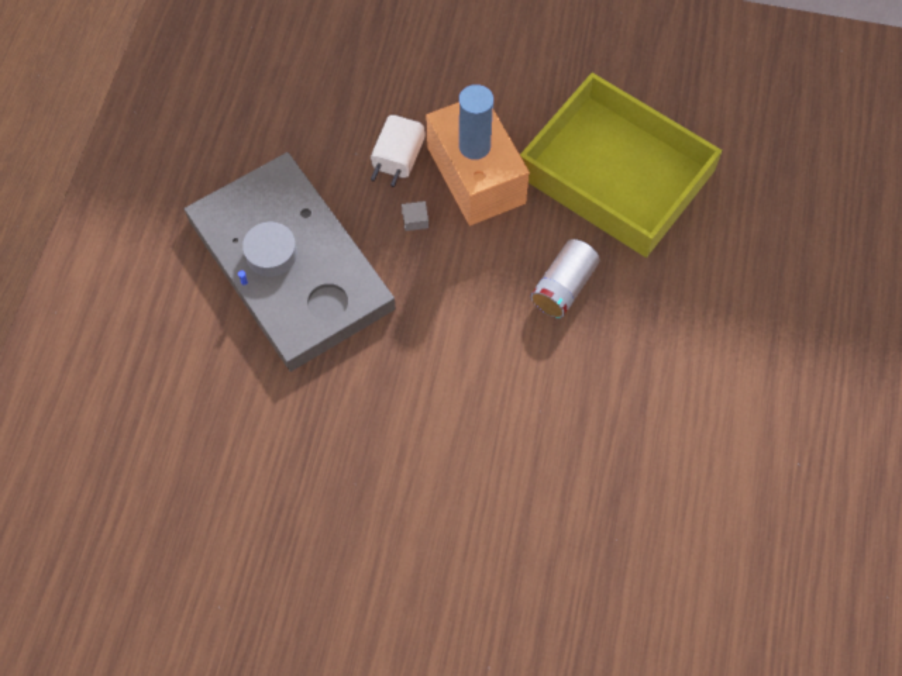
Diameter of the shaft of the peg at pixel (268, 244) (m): 0.04 meters
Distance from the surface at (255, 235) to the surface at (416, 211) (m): 0.14 meters
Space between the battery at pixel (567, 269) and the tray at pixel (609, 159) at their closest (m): 0.04 meters
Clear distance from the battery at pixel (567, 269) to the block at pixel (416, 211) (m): 0.11 meters
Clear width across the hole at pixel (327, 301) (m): 0.03 meters
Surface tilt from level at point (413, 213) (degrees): 0°
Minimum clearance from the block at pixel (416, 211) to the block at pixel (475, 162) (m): 0.03 meters
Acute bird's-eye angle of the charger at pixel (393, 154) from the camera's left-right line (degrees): 71°
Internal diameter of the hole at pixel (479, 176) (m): 0.01 meters
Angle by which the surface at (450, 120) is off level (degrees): 0°
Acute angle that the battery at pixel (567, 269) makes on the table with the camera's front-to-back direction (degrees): 33°
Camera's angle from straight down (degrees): 25°
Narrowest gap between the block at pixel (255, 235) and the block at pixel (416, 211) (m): 0.05 meters
